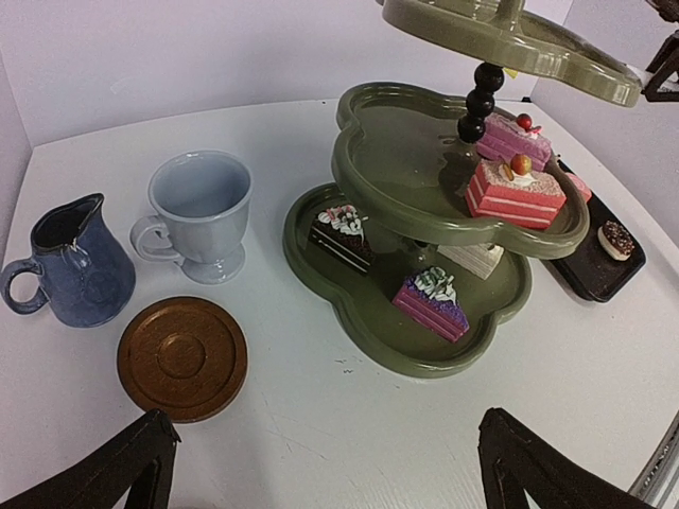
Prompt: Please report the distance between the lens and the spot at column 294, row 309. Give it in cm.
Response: 32.1 centimetres

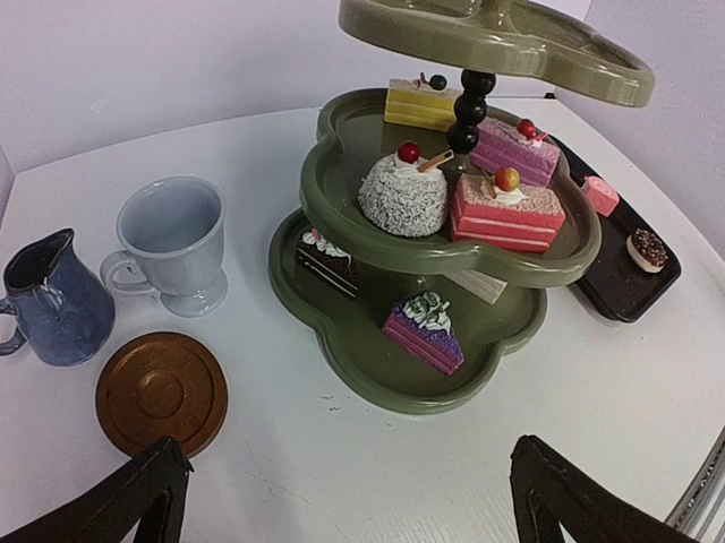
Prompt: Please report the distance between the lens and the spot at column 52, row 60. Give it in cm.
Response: 34.7 centimetres

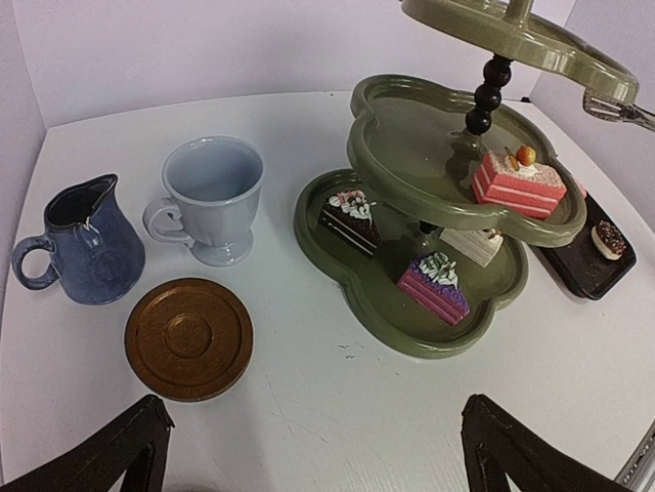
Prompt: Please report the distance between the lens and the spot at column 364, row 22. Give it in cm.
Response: 51.8 centimetres

